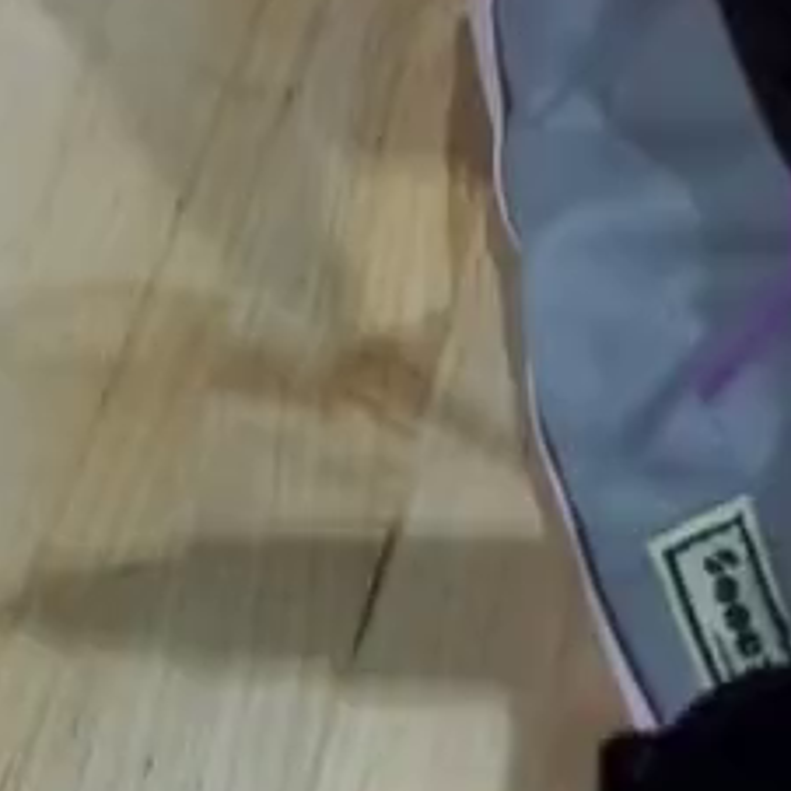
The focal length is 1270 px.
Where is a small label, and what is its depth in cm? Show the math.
Pixel: (712, 565)
Edge pixels: (672, 612), (771, 578)
Span in pixels = √((771 - 672)² + (612 - 578)²) = 105 px
Physical span ≈ 1.7 cm
Distance = focal length × physical span / span in pixels = 1270 × 1.7 / 105 = 20.6 cm
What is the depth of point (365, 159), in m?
0.281
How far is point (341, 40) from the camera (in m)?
0.284
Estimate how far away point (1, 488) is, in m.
0.265
